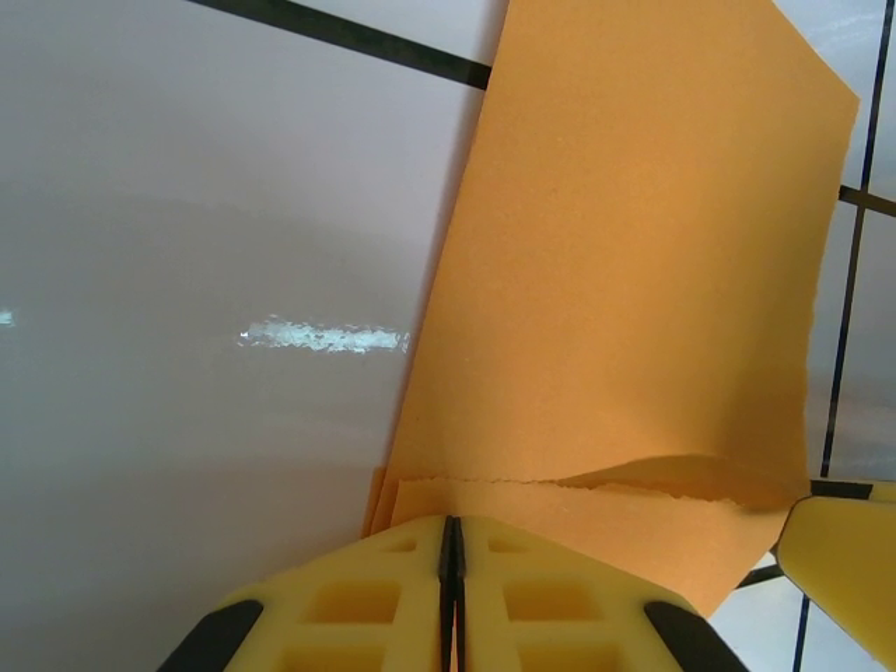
Across the image, toward the paper seen at x=613, y=336, which way does the tile seen at x=842, y=28 need to go? Left or right?
a) right
b) left
b)
Down or up in the picture: which way must the tile seen at x=842, y=28 go to end up at the paper seen at x=613, y=336?
a) down
b) up
a)
